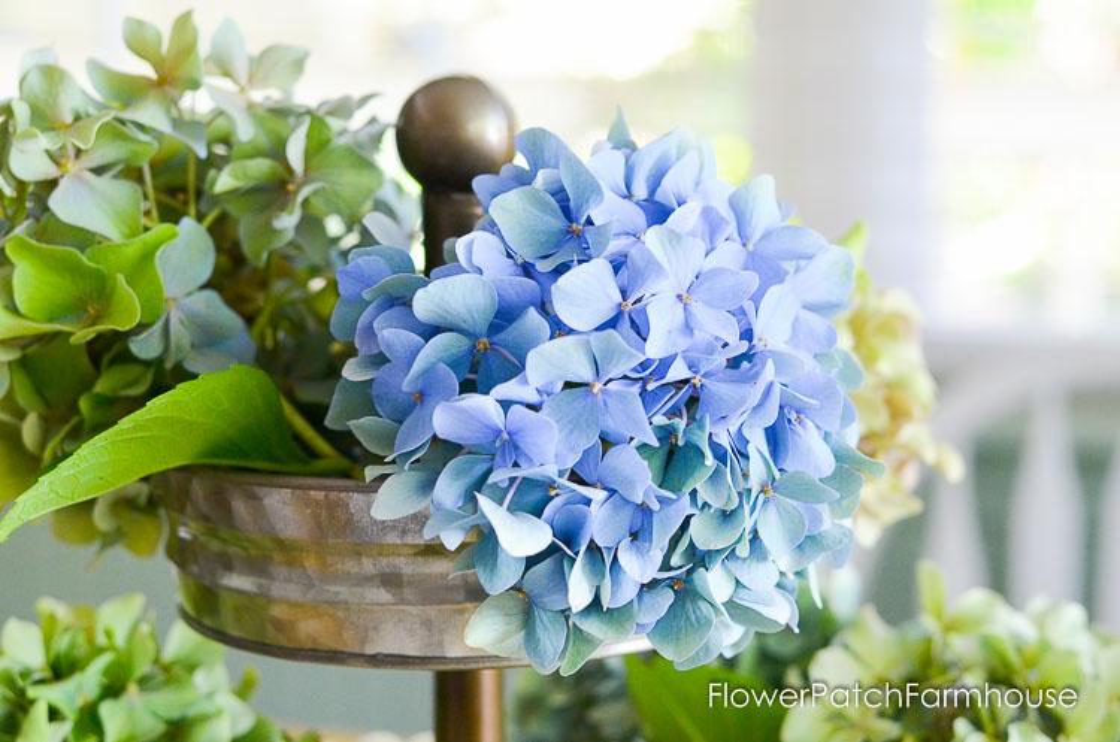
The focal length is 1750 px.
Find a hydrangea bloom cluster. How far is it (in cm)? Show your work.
Position in the image: (613, 400)
Opposite edges: (478, 181), (796, 624)
Apparent size = sqrt((796 - 478)**2 + (624 - 181)**2) = 545 px
Physical size ~ 18.8 cm
Depth = focal length * physical size / apparent size = 1750 * 18.8 / 545 = 60.4 cm
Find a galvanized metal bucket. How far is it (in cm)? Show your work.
Position in the image: (317, 572)
Opposite edges: (156, 487), (639, 648)
Apparent size = sqrt((639 - 156)**2 + (648 - 487)**2) = 509 px
Physical size ~ 18.8 cm
Depth = focal length * physical size / apparent size = 1750 * 18.8 / 509 = 64.6 cm
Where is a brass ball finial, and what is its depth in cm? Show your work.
Position in the image: (454, 133)
Opposite edges: (400, 160), (508, 105)
Apparent size = sqrt((508 - 400)**2 + (160 - 105)**2) = 121 px
Physical size ~ 4.8 cm
Depth = focal length * physical size / apparent size = 1750 * 4.8 / 121 = 69.4 cm
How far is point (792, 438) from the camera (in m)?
0.62
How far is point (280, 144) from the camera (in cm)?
73.3
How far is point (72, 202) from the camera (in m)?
0.68
